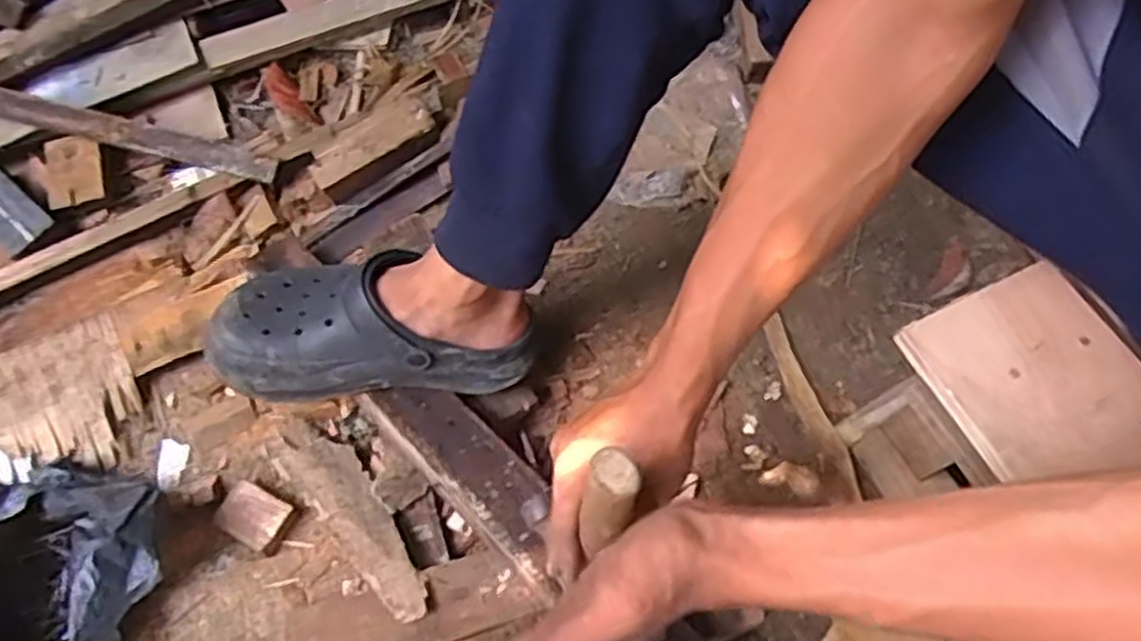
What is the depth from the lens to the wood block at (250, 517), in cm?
68.9
